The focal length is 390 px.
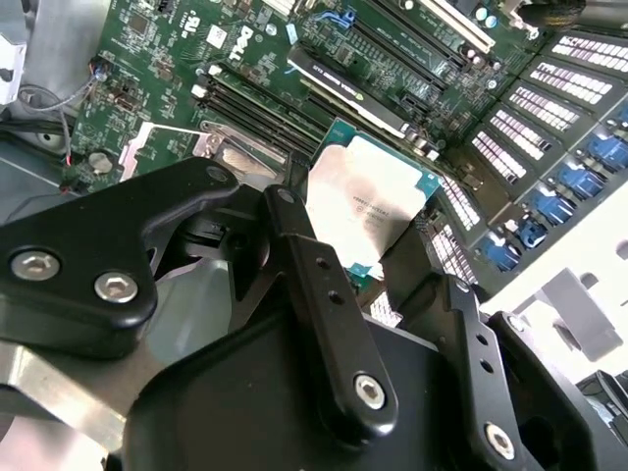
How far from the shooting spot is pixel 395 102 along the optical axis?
31.0 cm

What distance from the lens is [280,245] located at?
0.095 m

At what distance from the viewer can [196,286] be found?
356 mm

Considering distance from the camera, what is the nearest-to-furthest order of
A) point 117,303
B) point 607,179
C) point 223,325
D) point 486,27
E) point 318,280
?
point 117,303
point 318,280
point 607,179
point 486,27
point 223,325

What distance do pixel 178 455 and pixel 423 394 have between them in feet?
0.161

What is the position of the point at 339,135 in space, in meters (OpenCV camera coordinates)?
(0.009, -0.034, 0.135)

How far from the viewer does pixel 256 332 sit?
74 mm

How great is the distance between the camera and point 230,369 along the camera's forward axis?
0.064m

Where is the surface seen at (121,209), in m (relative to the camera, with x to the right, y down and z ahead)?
(-0.041, -0.005, 0.082)

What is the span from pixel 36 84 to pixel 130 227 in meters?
0.339

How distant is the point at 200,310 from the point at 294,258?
27.2cm

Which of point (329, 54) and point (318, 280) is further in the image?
point (329, 54)

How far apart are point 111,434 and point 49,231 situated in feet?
0.120

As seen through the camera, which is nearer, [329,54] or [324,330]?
[324,330]

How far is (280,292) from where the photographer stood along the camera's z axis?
0.091 metres

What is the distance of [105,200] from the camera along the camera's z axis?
82 millimetres

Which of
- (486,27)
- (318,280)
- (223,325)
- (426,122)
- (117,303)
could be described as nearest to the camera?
(117,303)

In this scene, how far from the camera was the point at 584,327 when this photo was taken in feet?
1.019

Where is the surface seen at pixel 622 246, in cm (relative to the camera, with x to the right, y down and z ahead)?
(31.9, 1.4, 39.5)

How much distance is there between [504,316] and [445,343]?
3.1 centimetres

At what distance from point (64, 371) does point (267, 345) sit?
33 mm

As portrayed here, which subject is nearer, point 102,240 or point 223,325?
point 102,240

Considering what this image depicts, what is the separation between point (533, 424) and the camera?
0.094 m
